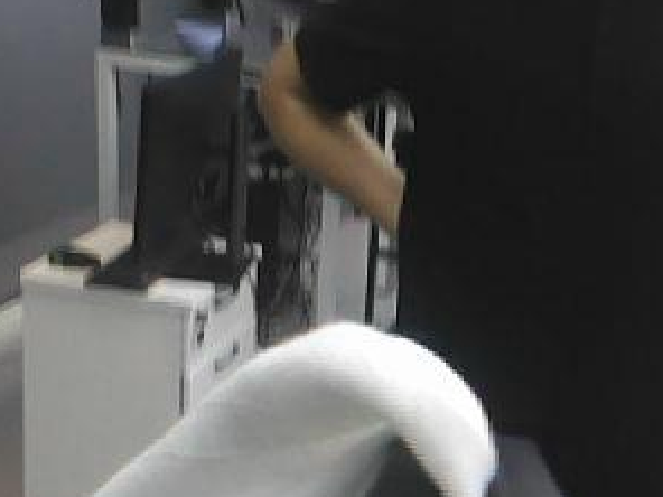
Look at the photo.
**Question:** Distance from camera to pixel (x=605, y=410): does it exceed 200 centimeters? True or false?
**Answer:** false

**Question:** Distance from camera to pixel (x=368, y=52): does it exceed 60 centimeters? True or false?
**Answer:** true

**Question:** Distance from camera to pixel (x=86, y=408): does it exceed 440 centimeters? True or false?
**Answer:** false

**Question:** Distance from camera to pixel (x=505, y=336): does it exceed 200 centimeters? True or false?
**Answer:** false

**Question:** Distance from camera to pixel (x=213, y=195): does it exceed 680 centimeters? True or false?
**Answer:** false

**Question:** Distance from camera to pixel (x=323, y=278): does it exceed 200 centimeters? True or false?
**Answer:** true

